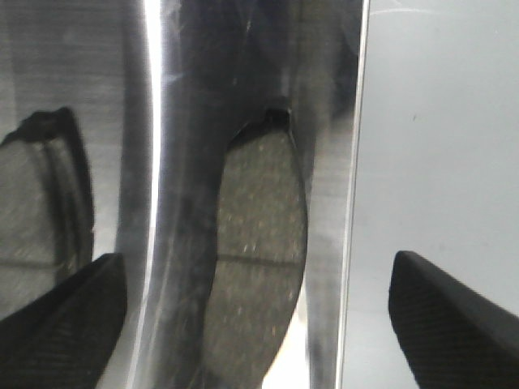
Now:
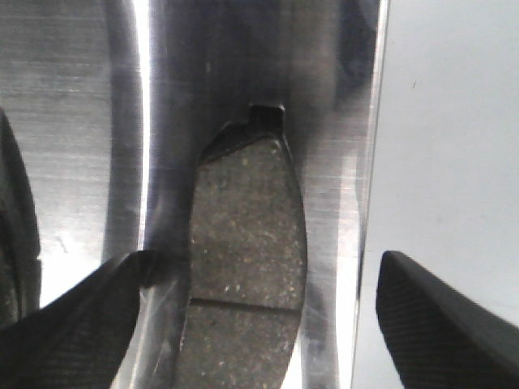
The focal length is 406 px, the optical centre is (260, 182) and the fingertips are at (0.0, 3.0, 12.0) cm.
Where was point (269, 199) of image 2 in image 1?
[278, 177]
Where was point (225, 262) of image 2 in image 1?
[244, 227]
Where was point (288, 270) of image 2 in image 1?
[292, 233]
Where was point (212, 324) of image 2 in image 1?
[233, 277]
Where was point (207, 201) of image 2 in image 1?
[232, 179]
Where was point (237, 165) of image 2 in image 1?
[255, 151]
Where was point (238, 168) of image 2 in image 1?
[255, 153]
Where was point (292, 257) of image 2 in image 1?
[295, 222]
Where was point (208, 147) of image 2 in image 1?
[234, 139]
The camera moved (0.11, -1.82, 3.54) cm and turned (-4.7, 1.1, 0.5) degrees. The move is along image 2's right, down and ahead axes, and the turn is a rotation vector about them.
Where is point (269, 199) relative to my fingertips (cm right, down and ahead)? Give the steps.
In image 1: (278, 177)
Lens distortion: small
Without the rotation = (278, 177) rotated by (4.7, -1.1, -0.5) degrees = (270, 143)
Disparity in y = 143 - 199 = -56 px
Pixels from centre = 143 - 182 = -39 px
Depth = (focal length · move down - pixels from centre · move ahead) / disparity = (406 · (-1.82) - (-39) · 3.54) / (-56) = (-738.92 - (-138.06)) / (-56) = -600.86 / (-56) = 10.7 cm
Right of the camera = (x - centre x) · depth / focal length = (269 - 260) · 10.7 / 406 = 0.2 cm
Down from the camera = (y - centre y) · depth / focal length = (199 - 182) · 10.7 / 406 = 0.4 cm
Offset = (right, down, depth) - fingertips = (0.2, 0.4, 10.7) - (0.0, 3.0, 12.0) = (0.2, -2.6, -1.3) cm
Would the fingertips close on that exact spot? no
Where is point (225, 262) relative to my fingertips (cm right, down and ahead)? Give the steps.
In image 1: (244, 227)
Lens distortion: small
Without the rotation = (244, 227) rotated by (4.7, -1.1, -0.5) degrees = (237, 194)
Disparity in y = 194 - 262 = -68 px
Pixels from centre = 194 - 182 = 12 px
Depth = (focal length · move down - pixels from centre · move ahead) / disparity = (406 · (-1.82) - 12 · 3.54) / (-68) = (-738.92 - 42.48) / (-68) = -781.4 / (-68) = 11.5 cm
Right of the camera = (x - centre x) · depth / focal length = (225 - 260) · 11.5 / 406 = -1.0 cm
Down from the camera = (y - centre y) · depth / focal length = (262 - 182) · 11.5 / 406 = 2.3 cm
Offset = (right, down, depth) - fingertips = (-1.0, 2.3, 11.5) - (0.0, 3.0, 12.0) = (-1.0, -0.7, -0.5) cm
Would the fingertips close on that exact spot? yes
